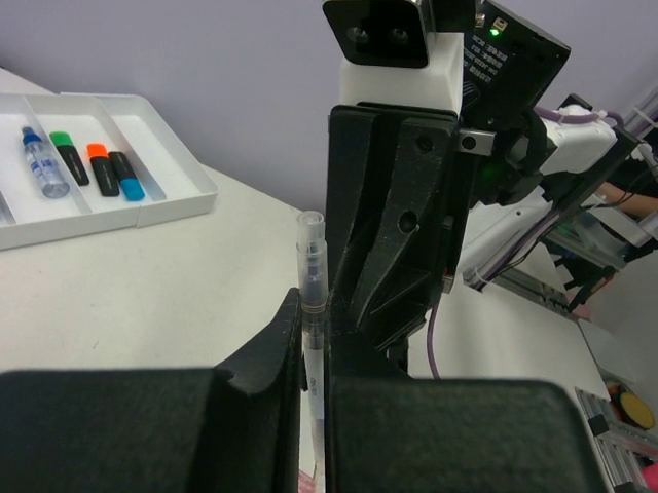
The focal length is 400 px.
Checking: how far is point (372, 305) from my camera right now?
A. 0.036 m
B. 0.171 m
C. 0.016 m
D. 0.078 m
B
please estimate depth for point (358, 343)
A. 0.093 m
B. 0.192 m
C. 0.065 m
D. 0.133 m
A
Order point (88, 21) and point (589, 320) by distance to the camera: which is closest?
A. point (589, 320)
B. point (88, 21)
B
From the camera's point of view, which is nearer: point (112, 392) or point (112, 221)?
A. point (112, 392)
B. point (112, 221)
A
